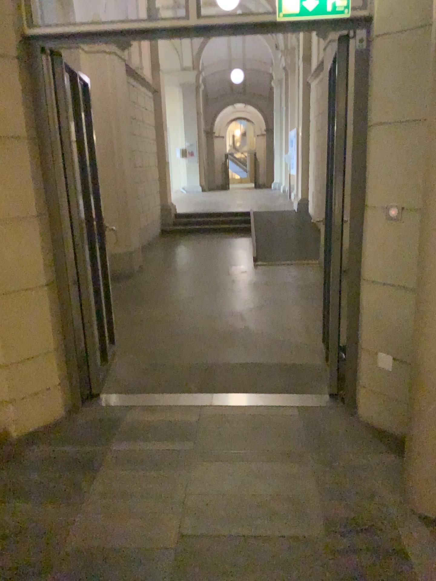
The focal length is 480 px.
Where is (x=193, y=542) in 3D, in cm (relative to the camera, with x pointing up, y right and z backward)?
(-103, -10, -192)

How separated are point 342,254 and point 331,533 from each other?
158 cm

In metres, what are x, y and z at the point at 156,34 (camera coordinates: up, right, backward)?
(1.30, -0.31, -2.51)

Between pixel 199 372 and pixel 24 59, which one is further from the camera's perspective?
pixel 199 372

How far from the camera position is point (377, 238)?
2576 mm

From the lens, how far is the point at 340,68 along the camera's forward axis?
2621 millimetres

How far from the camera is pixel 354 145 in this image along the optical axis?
8.63 ft

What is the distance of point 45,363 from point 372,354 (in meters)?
1.88

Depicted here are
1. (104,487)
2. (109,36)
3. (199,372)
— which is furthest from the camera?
(199,372)

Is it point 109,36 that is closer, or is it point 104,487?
point 104,487

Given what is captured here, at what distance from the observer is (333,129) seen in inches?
111

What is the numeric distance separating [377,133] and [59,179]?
1763 millimetres

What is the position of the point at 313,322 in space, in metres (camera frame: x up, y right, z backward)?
(-0.36, 0.91, -4.52)

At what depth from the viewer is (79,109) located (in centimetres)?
309

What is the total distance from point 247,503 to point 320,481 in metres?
0.38

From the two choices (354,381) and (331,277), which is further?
(331,277)

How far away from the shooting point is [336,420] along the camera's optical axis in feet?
9.15

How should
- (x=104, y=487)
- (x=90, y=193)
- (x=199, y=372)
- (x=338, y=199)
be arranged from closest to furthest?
1. (x=104, y=487)
2. (x=338, y=199)
3. (x=90, y=193)
4. (x=199, y=372)

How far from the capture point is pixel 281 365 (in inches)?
140

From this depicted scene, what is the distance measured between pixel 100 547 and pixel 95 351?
147 cm

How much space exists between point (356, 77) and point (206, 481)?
7.07ft

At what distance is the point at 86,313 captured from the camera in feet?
10.3

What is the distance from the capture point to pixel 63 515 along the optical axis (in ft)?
6.87
